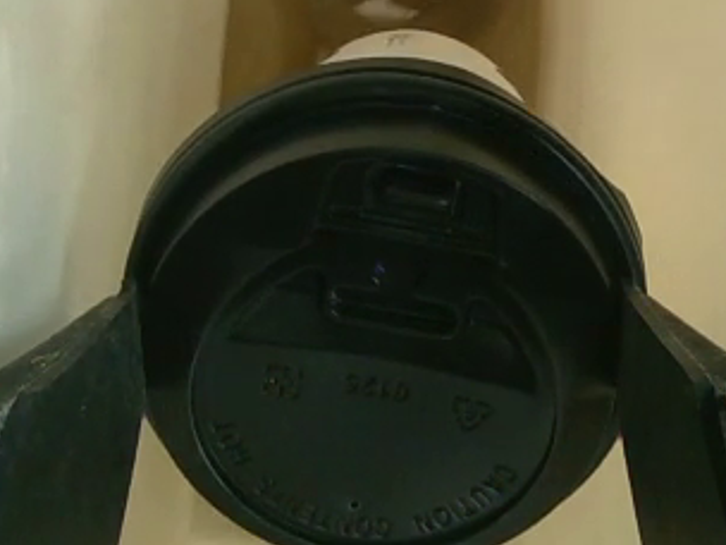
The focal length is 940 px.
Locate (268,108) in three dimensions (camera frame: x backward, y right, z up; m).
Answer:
(-0.141, -0.014, 0.025)

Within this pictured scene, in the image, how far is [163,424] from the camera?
156mm

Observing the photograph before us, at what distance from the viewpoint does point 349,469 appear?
0.158 meters

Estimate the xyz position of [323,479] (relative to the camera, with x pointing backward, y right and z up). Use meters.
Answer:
(-0.159, -0.006, -0.034)

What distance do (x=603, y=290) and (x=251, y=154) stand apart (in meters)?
0.056

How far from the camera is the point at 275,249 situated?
140 millimetres

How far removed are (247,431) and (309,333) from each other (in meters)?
0.021

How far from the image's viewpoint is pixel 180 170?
0.146 m

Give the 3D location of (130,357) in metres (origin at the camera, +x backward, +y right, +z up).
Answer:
(-0.138, -0.033, -0.012)

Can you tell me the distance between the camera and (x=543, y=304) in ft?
0.463

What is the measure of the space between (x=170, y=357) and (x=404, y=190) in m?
0.046

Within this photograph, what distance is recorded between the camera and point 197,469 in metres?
0.159

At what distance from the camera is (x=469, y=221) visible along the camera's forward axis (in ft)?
0.446

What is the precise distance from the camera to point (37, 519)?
107 millimetres

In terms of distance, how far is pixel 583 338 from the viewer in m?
0.143

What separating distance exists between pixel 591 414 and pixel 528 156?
4.3 centimetres

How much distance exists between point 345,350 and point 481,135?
4.0 cm
